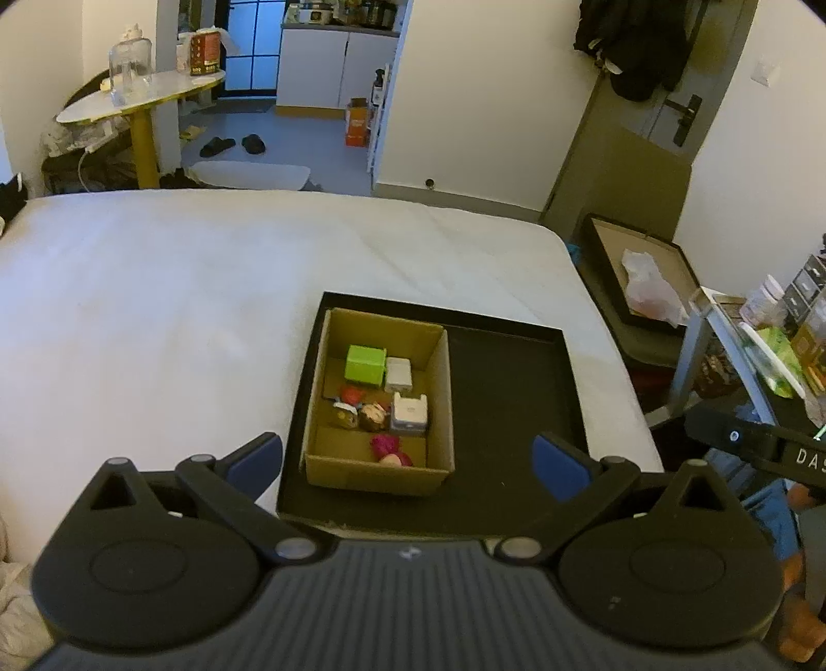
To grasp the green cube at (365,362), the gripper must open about 5.0 centimeters.
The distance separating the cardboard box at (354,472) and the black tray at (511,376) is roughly 32.0 centimeters.
